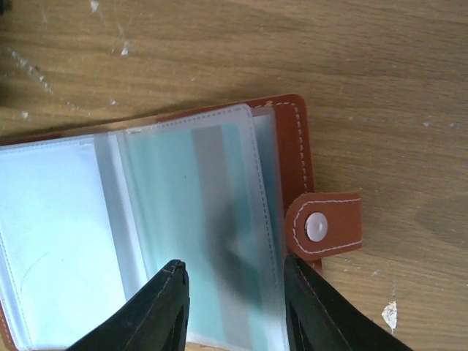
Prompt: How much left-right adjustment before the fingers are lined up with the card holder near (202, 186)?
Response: Left 13 mm.

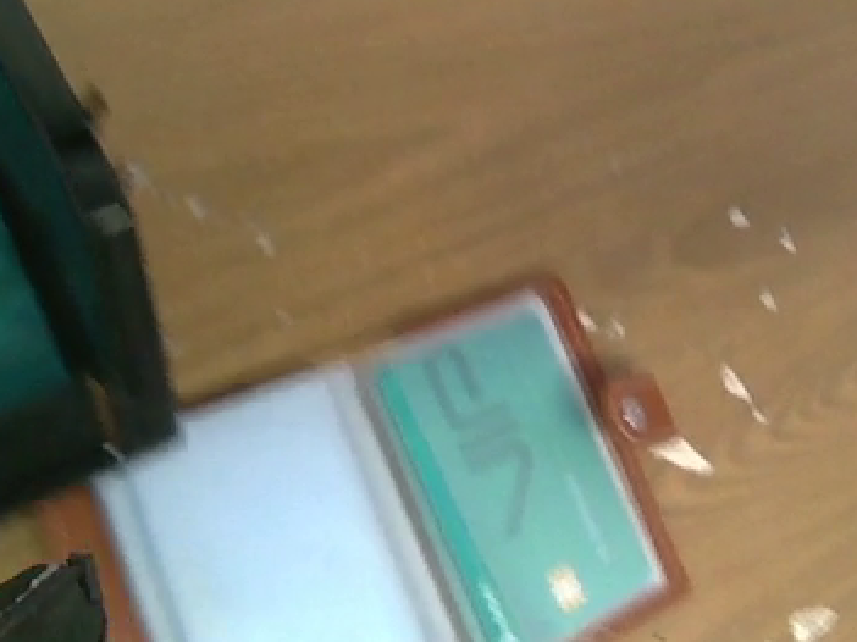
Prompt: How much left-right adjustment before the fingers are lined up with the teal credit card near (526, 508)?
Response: Right 13 mm.

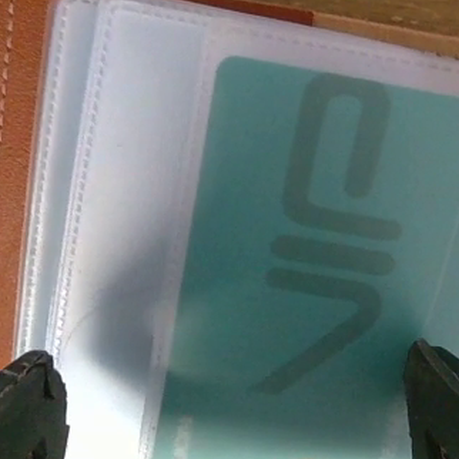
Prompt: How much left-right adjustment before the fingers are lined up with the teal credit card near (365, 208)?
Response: Right 21 mm.

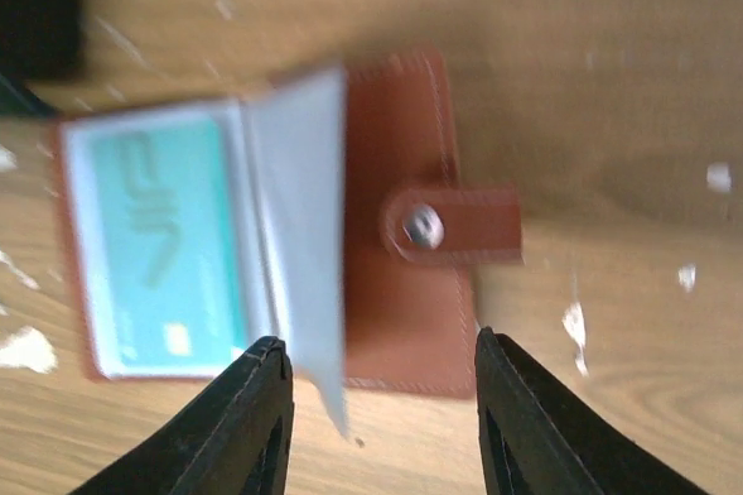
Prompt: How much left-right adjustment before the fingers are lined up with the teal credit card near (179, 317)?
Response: Left 72 mm.

